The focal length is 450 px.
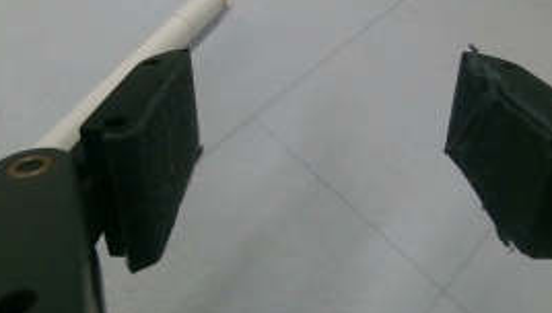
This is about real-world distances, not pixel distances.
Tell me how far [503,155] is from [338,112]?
0.315ft

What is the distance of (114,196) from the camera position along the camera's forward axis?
0.268 feet

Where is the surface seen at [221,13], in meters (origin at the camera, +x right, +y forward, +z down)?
(-0.025, 0.202, -0.066)

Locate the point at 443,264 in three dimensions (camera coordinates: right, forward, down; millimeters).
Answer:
(57, 152, 37)

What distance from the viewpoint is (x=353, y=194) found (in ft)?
0.535

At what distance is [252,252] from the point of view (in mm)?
153

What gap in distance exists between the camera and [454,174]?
0.167 m

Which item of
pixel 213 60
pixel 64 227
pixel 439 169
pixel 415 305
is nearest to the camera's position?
pixel 64 227

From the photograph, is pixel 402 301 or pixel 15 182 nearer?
pixel 15 182

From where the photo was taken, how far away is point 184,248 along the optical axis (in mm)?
153

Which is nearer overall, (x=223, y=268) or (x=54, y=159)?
(x=54, y=159)

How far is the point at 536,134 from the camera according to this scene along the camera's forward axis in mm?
76

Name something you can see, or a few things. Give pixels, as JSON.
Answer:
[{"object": "white pen", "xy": [157, 42]}]

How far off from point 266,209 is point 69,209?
0.315 ft

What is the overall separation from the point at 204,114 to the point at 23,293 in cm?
12.5

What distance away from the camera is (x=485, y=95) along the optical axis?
91mm

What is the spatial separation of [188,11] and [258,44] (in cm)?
3.3

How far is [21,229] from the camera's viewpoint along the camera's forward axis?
0.066 m
